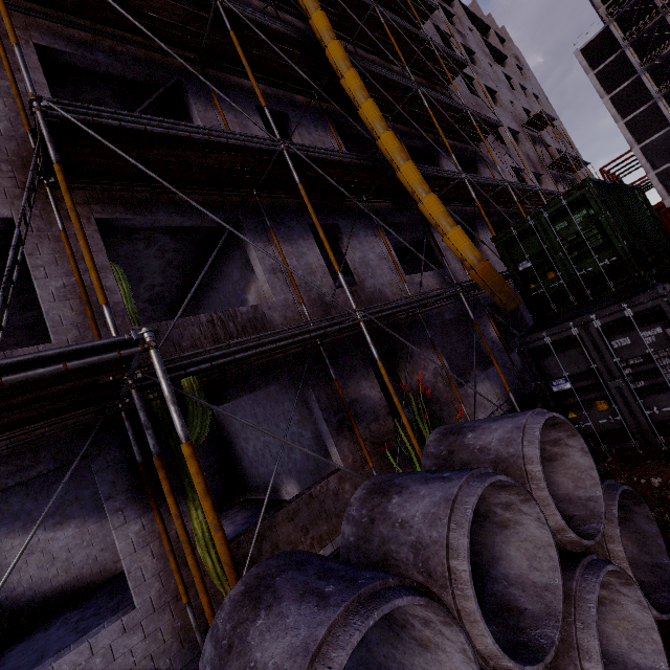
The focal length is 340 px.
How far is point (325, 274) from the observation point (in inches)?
351

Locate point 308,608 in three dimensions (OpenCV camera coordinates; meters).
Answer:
(-0.14, 1.43, 1.75)

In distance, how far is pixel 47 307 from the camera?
5.24 m

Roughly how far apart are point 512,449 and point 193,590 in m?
5.08

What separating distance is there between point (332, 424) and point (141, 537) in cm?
387

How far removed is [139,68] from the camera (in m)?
7.87

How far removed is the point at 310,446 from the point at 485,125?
1838cm

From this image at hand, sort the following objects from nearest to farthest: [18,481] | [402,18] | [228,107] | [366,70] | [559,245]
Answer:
[18,481] < [559,245] < [228,107] < [366,70] < [402,18]

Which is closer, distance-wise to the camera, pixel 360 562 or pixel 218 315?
pixel 360 562

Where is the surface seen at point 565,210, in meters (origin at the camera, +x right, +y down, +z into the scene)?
(5.51, -2.96, 7.99)

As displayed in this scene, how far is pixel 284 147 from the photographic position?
279 inches

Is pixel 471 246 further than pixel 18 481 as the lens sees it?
Yes

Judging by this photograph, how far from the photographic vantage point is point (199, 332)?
6.46 meters

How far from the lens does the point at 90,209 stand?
20.1ft

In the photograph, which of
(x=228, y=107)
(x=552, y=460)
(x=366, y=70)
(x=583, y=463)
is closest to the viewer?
(x=583, y=463)

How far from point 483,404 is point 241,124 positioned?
36.2ft

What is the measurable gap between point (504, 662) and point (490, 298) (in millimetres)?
13482

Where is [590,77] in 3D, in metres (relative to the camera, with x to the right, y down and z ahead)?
(34.93, -35.07, 45.72)

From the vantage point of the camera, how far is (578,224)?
25.7 feet

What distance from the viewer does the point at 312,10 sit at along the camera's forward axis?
28.9 ft

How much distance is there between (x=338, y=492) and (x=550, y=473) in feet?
14.2

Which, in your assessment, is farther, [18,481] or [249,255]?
[249,255]

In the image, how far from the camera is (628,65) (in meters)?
47.2
